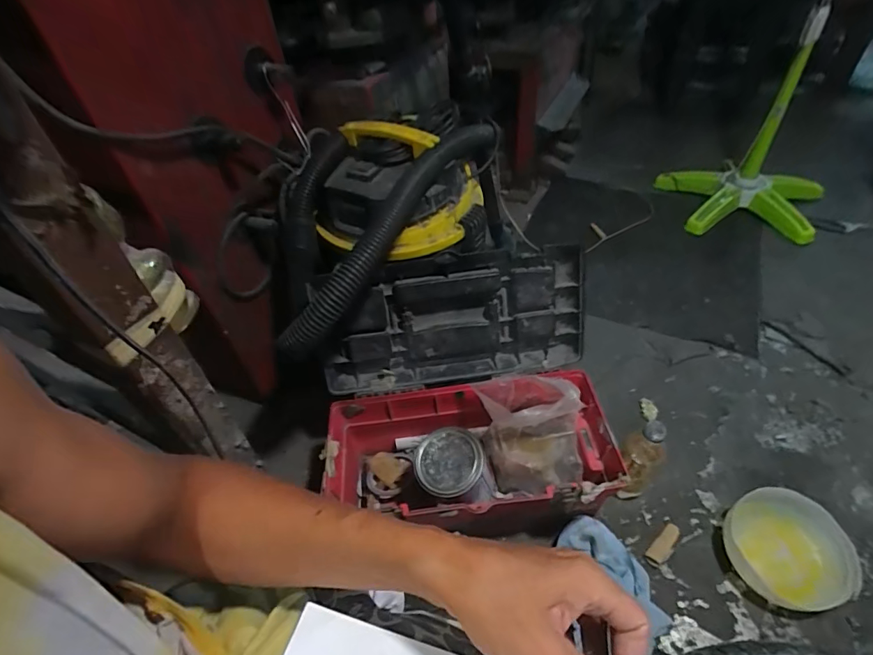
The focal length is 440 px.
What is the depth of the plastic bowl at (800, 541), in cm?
64.2
